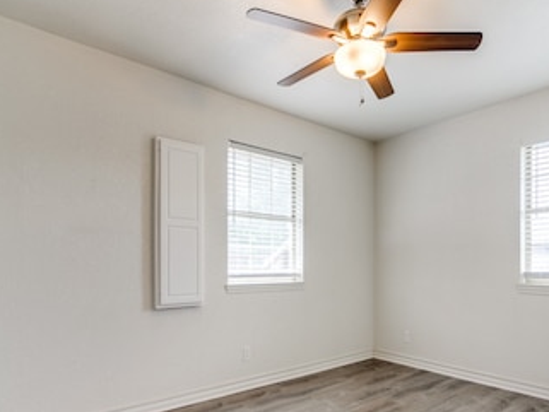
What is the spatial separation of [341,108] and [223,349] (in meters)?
2.44

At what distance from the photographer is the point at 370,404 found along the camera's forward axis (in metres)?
2.99

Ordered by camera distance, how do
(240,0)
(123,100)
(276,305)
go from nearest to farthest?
(240,0), (123,100), (276,305)

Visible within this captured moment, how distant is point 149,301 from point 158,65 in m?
1.76

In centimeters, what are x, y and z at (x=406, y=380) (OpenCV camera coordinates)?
(127, 166, 355)

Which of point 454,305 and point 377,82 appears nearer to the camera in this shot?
point 377,82

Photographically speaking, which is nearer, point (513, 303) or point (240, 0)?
point (240, 0)

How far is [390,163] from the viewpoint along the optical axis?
4.62 metres

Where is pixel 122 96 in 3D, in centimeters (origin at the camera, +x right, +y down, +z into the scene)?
(-105, -74, 320)

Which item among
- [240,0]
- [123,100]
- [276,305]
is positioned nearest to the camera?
[240,0]

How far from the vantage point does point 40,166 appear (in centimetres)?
283

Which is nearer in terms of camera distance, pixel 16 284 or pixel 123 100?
pixel 16 284

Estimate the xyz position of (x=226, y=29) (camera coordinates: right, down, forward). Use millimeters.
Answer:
(-264, -1068, 2792)

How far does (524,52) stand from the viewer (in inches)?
111

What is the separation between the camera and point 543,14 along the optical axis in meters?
2.42

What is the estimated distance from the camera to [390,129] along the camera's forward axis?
14.5ft

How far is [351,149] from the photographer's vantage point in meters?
4.63

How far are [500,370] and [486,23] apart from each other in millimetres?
2766

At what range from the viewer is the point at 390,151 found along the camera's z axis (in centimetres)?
464

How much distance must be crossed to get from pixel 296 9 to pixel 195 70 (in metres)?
1.11

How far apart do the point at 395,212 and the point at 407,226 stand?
23cm

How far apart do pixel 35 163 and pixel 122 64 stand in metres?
0.95

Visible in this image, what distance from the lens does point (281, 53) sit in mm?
3029
